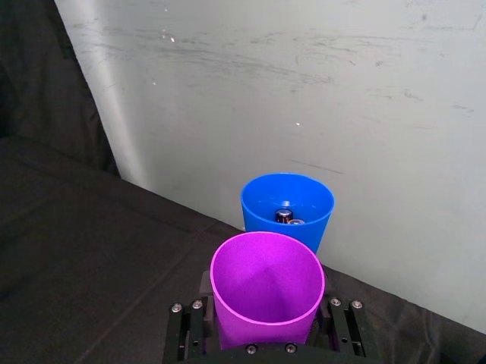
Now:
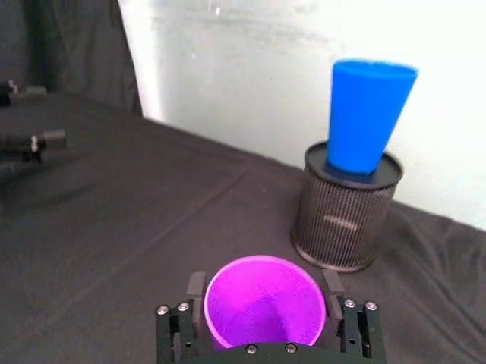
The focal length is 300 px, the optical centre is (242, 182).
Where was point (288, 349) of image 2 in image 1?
on the gripper
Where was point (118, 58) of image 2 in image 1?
[74, 92]
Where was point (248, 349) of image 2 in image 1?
on the gripper
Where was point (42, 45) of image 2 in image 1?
out of view
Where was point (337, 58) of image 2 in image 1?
[298, 91]
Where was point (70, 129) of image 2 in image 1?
[16, 193]
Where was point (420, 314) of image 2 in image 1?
out of view
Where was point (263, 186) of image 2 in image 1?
hidden
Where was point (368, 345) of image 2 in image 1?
on the gripper
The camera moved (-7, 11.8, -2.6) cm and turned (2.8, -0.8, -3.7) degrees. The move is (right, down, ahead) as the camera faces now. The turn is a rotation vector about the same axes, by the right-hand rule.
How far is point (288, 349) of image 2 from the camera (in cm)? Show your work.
Match in image 1: it moves with the camera, so can't triangulate
Depth by eye ~ 9.8 cm
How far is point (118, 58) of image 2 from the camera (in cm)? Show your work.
Match in image 1: (74, 92)
Lens distortion: small
Without the rotation = (74, 92) rotated by (-2.8, 0.8, 3.7) degrees = (87, 98)
Disparity in y = 98 - 58 = 40 px
Pixels from centre = 98 - 182 = -84 px
Depth = (focal length * move down - pixels from centre * move ahead) / disparity = (300 * 11.8 - (-84) * (-2.6)) / 40 = (3540 - 218.4) / 40 = 3321.6 / 40 = 83.0 cm
